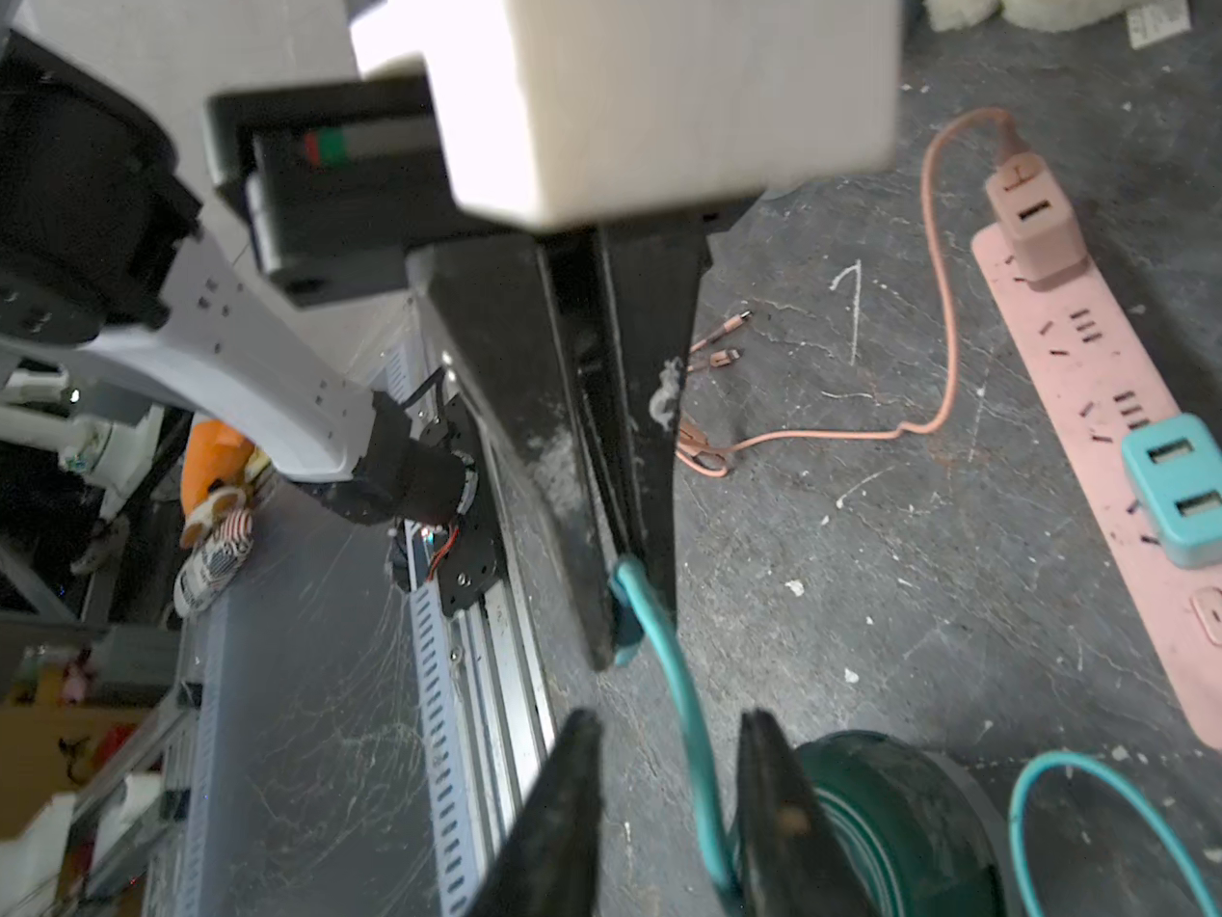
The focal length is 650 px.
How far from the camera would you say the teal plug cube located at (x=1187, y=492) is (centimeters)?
22.0 centimeters

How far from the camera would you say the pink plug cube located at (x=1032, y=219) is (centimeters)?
28.8 centimeters

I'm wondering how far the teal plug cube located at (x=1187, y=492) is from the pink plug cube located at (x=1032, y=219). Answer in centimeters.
12.3 centimeters

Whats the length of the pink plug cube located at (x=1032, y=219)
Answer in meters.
0.056 meters

